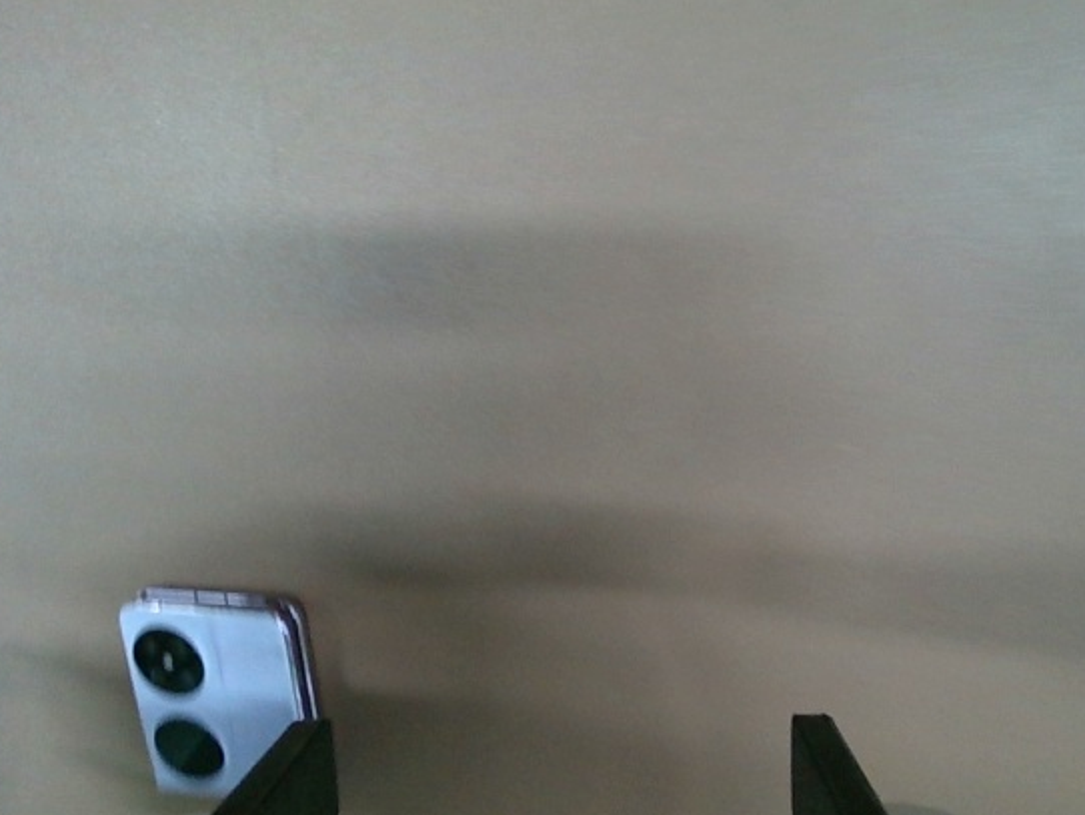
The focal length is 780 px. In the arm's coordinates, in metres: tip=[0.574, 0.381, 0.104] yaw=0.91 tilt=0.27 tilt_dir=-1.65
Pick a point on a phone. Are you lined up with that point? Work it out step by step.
Phone: pixel (221, 659)
Spot straight below the gripper: (647, 552)
Gap right in the image ~ -0.158 m
Gap up in the image ~ -0.051 m
Image right, in the arm's axes = (cos(yaw), sin(yaw)) = (cos(0.91), sin(0.91)) = (0.614, 0.790)
Image up, in the arm's axes = (-sin(yaw), cos(yaw)) = (-0.790, 0.614)
Move = gap right * image right + gap up * image up = -0.158 * (0.614, 0.790) + (-0.051) * (-0.790, 0.614) = (-0.057, -0.156) m
Target = tip + move = (0.574, 0.381) + (-0.057, -0.156) = (0.517, 0.225) m
Length of the move = sqrt((-0.057)**2 + (-0.156)**2) = 0.166 m
Lined up (within 0.02 m)? 0.166 >= 0.02, so no
